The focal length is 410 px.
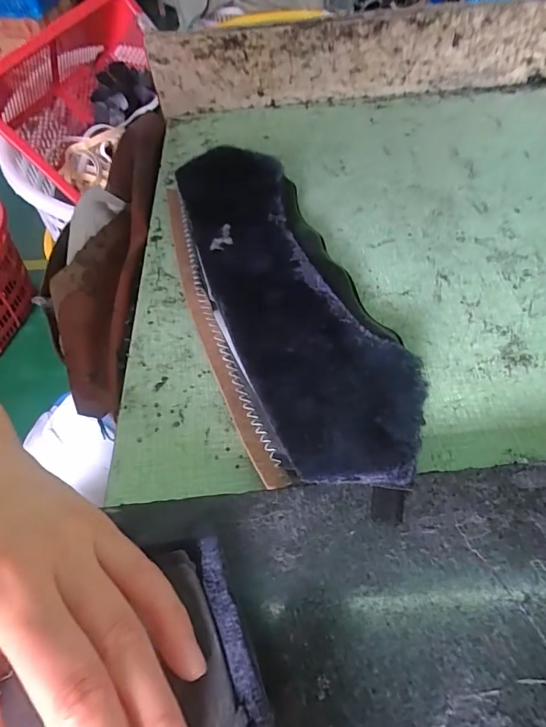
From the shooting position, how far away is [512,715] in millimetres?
149

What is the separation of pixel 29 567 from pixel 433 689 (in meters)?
0.16

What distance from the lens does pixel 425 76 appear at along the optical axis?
1.413 feet

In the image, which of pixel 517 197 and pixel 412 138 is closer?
pixel 517 197

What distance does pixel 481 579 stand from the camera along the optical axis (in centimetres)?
17.3

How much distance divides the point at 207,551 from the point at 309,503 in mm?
51

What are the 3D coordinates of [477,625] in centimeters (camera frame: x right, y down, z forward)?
(8.2, 10.6, 16.4)

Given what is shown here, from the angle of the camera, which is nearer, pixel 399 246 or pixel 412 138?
pixel 399 246

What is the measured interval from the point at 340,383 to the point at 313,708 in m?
0.14

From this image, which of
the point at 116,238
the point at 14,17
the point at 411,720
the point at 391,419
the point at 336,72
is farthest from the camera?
the point at 14,17

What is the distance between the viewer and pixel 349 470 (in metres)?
0.19

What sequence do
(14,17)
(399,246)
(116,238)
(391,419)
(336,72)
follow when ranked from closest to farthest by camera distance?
1. (391,419)
2. (399,246)
3. (116,238)
4. (336,72)
5. (14,17)

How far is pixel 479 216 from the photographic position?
33.0 cm

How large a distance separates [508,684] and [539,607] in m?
0.03

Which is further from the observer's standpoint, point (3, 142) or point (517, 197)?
point (3, 142)

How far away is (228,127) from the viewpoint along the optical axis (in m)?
0.43

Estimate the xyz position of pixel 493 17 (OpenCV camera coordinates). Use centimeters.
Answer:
(21.2, -33.3, 39.1)

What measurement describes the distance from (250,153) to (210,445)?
0.846ft

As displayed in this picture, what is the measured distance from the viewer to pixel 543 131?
0.39 meters

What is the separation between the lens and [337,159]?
383 mm

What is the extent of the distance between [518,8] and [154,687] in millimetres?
578

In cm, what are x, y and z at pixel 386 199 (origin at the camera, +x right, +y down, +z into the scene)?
(9.7, -14.1, 35.0)

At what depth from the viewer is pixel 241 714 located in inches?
5.67
